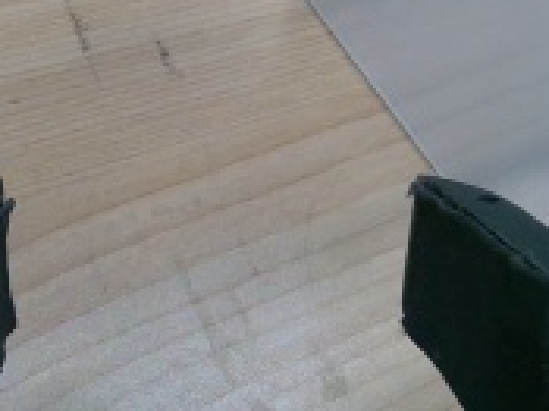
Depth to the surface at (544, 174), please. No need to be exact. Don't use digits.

nineteen centimetres

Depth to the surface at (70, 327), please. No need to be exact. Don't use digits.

fifteen centimetres

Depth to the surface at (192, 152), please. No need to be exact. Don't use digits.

eighteen centimetres

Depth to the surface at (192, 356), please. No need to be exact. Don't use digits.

fifteen centimetres

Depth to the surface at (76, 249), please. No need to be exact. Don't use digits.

sixteen centimetres

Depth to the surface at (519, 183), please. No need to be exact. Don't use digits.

nineteen centimetres

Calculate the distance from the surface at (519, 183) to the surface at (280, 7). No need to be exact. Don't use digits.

eight centimetres

